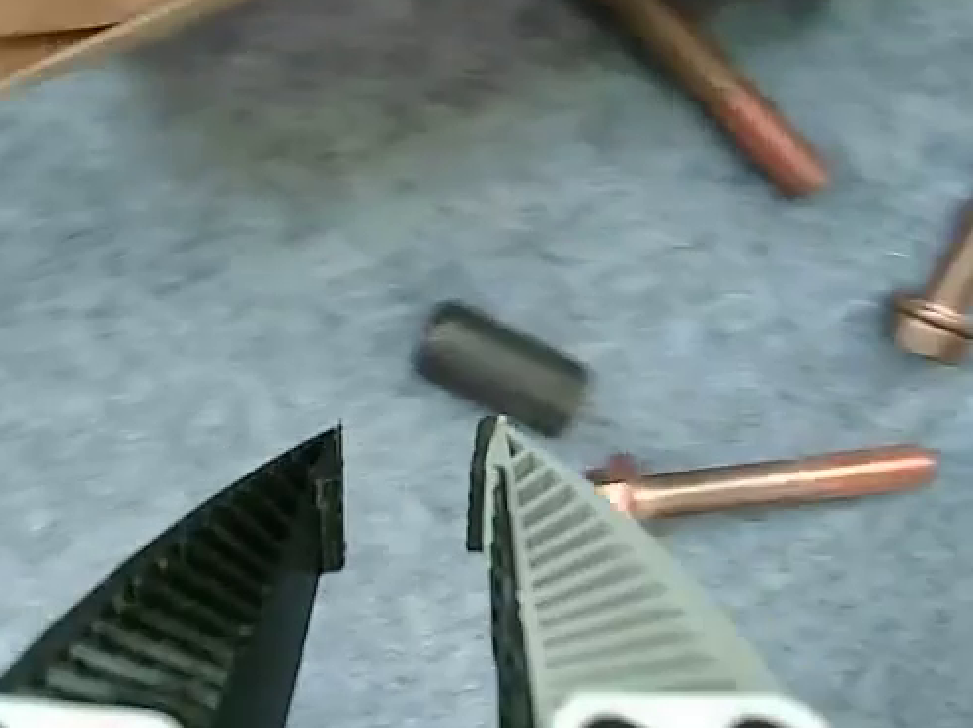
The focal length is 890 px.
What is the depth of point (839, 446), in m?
0.189
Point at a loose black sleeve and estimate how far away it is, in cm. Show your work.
Pixel: (504, 369)
Endpoints: (423, 330), (579, 407)
Size in the image = √((579 − 423)² + (407 − 330)²) = 174 px
Physical size ≈ 3.4 cm
Distance from the camera = focal length × physical size ÷ size in the image = 890 × 3.4 ÷ 174 = 17.4 cm
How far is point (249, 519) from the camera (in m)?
0.106
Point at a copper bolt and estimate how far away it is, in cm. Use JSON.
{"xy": [772, 484], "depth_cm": 18.8}
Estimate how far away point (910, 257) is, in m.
0.173
